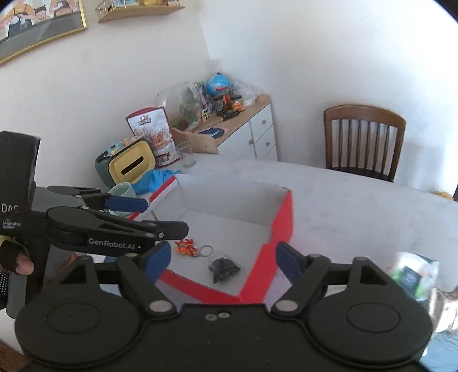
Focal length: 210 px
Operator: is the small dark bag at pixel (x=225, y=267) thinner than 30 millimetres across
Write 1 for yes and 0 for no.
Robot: 0
